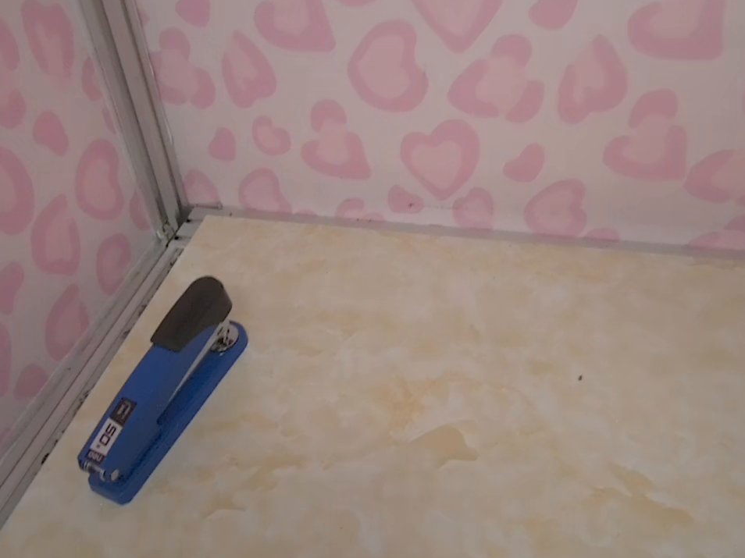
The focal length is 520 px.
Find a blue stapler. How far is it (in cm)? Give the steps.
Location: (198, 341)
Endpoints: (134, 370), (195, 414)
Size in pixels = sqrt((195 - 134)^2 + (414 - 370)^2) = 75 px
Real size ≈ 5.1 cm
Depth = focal length * real size / size in pixels = 520 * 5.1 / 75 = 35.4 cm
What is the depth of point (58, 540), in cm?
31.9
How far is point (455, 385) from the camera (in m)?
0.381
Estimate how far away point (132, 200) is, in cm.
55.1
